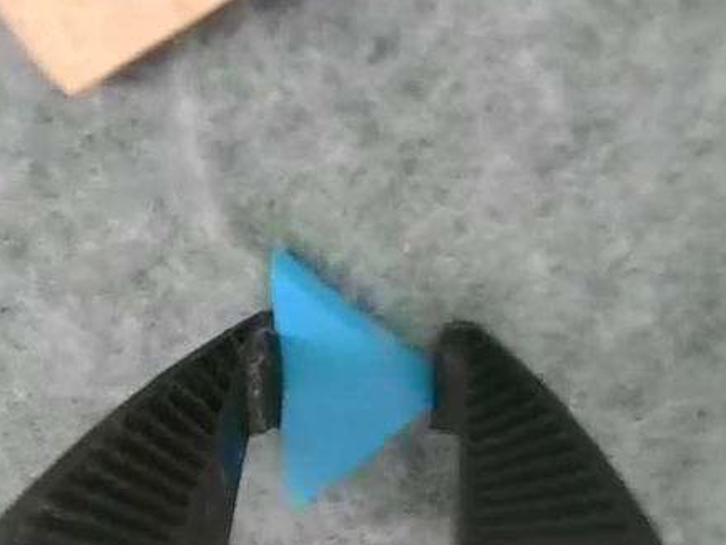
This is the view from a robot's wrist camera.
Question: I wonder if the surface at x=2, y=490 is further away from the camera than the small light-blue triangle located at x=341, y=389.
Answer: Yes.

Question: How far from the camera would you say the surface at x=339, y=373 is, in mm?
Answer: Roughly 124 millimetres.

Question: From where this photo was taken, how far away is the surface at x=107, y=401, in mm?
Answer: Around 133 millimetres.

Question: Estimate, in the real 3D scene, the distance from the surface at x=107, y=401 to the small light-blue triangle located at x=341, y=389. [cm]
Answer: Just about 4.2 centimetres.

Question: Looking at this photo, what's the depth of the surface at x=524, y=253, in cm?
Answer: The camera is 11.2 centimetres from the surface at x=524, y=253.

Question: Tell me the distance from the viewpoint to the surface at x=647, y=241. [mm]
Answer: That's 110 millimetres.

